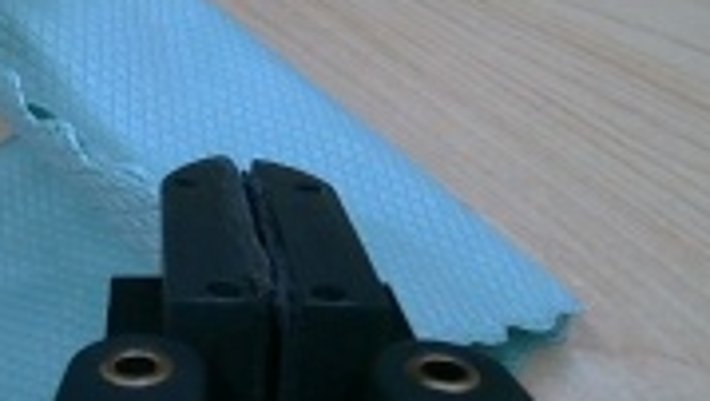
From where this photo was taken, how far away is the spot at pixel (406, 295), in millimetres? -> 180 millimetres
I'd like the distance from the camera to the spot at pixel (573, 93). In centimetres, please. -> 23.4 centimetres
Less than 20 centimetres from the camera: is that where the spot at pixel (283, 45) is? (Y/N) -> N
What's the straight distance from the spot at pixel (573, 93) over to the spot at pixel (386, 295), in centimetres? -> 16.5 centimetres
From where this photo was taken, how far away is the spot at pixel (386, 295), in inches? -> 3.2 inches
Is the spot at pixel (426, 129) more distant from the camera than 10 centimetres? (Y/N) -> Y
